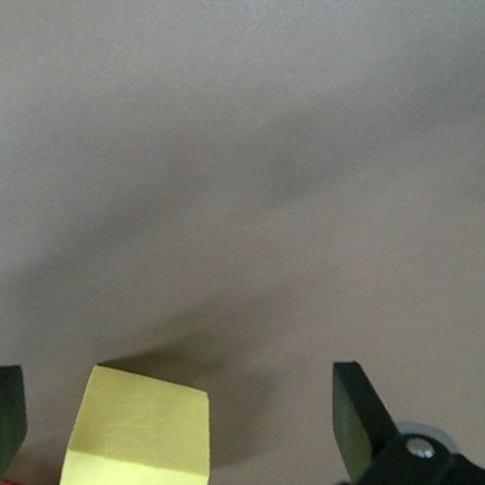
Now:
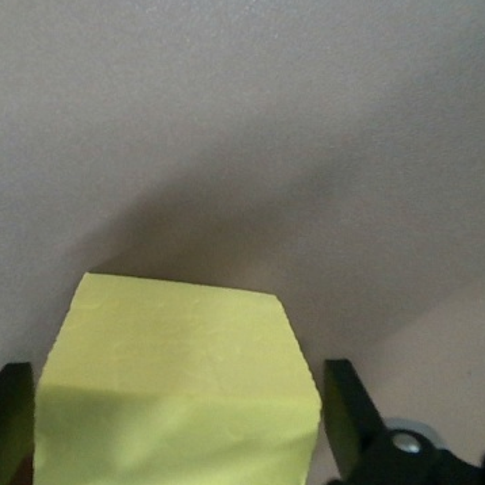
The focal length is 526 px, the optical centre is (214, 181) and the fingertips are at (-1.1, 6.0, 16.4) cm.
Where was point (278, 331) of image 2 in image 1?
[200, 423]
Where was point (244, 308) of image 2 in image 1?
[185, 402]
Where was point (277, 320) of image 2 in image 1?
[202, 414]
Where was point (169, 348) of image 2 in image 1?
[137, 430]
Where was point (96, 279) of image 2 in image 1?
[101, 371]
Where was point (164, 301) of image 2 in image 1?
[139, 393]
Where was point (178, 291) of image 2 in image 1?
[148, 386]
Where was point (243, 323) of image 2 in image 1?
[181, 415]
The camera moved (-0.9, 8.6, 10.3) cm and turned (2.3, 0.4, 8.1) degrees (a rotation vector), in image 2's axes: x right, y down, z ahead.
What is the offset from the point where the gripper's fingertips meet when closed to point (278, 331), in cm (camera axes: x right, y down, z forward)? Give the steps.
Same point in image 1: (200, 423)
Lens distortion: small
Without the rotation = (200, 423) rotated by (-2.3, -0.4, -8.1) degrees = (232, 449)
Shift in y = 449 - 331 = 118 px
Pixels from centre = 449 - 181 = 268 px
Depth = (focal length * move down - pixels from centre * move ahead) / shift = (526 * 8.6 - 268 * 10.3) / 118 = (4523.6 - 2760.4) / 118 = 1763.2 / 118 = 14.9 cm
Right of the camera = (x - centre x) * depth / focal length = (278 - 214) * 14.9 / 526 = 1.8 cm
Down from the camera = (y - centre y) * depth / focal length = (331 - 181) * 14.9 / 526 = 4.2 cm
Offset = (right, down, depth) - fingertips = (1.8, 4.2, 14.9) - (-1.1, 6.0, 16.4) = (2.9, -1.8, -1.5) cm
Between the fingers? no
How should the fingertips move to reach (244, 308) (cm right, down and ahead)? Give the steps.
Same point in image 1: (185, 402)
Lens distortion: small
Without the rotation = (185, 402) rotated by (-2.3, -0.4, -8.1) degrees = (214, 429)
Shift in y = 429 - 308 = 121 px
Pixels from centre = 429 - 181 = 248 px
Depth = (focal length * move down - pixels from centre * move ahead) / shift = (526 * 8.6 - 248 * 10.3) / 121 = (4523.6 - 2554.4) / 121 = 1969.2 / 121 = 16.3 cm
Right of the camera = (x - centre x) * depth / focal length = (244 - 214) * 16.3 / 526 = 0.9 cm
Down from the camera = (y - centre y) * depth / focal length = (308 - 181) * 16.3 / 526 = 3.9 cm
Offset = (right, down, depth) - fingertips = (0.9, 3.9, 16.3) - (-1.1, 6.0, 16.4) = (2.0, -2.1, -0.1) cm
Between the fingers? no
